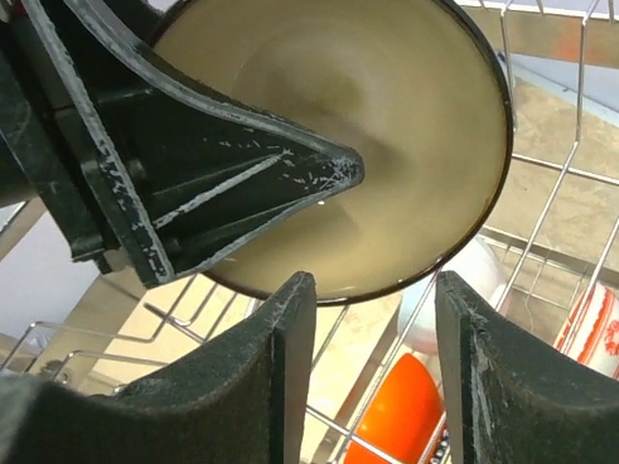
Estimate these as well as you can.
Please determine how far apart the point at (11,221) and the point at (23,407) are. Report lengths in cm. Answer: 22.3
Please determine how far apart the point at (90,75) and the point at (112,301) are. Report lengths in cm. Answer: 14.0
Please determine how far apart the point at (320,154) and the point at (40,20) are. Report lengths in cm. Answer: 8.7
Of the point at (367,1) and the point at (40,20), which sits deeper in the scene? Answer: point at (367,1)
